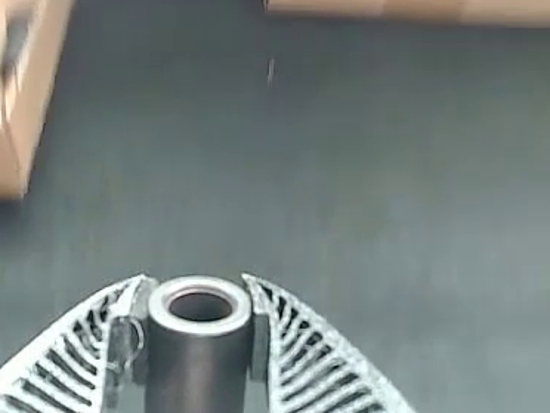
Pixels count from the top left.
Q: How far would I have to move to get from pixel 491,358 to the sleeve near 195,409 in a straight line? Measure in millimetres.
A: 149mm
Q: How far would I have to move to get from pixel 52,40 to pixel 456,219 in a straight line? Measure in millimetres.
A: 194mm
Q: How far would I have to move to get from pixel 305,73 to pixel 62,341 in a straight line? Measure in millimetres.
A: 244mm
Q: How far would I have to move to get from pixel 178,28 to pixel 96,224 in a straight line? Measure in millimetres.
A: 132mm
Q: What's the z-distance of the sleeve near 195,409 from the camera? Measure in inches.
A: 4.7in
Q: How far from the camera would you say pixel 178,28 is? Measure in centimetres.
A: 34.0cm
